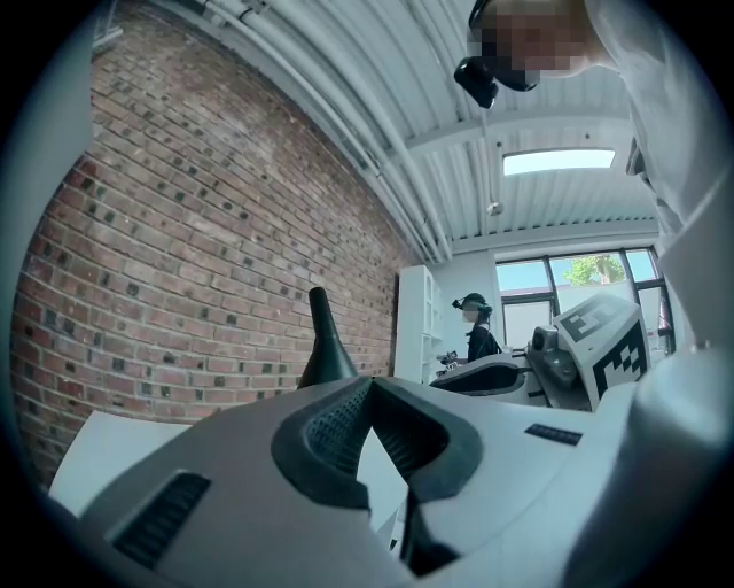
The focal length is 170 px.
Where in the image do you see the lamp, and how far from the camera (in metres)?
[323,346], 0.312 metres

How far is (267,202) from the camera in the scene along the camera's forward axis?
68.5 cm

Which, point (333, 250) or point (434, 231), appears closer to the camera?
point (333, 250)

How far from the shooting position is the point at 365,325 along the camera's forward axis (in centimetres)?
125.8

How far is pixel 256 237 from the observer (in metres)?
0.64

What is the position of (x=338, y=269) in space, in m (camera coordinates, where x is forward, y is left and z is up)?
(1.075, 0.185, 0.141)

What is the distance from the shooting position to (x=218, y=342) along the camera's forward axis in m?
0.49

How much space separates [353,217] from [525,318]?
9.277 feet

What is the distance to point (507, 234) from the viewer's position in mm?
2238

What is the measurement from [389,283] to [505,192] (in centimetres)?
186.2

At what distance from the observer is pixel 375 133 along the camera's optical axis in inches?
48.97

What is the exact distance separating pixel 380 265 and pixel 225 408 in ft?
4.64

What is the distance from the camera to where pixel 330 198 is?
1.05 metres

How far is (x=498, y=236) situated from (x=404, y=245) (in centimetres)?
165.7

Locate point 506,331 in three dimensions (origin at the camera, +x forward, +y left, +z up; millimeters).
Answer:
(2194, -2093, -603)

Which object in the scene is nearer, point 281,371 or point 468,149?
point 281,371

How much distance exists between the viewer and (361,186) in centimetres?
140.1

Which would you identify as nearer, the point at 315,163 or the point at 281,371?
the point at 281,371
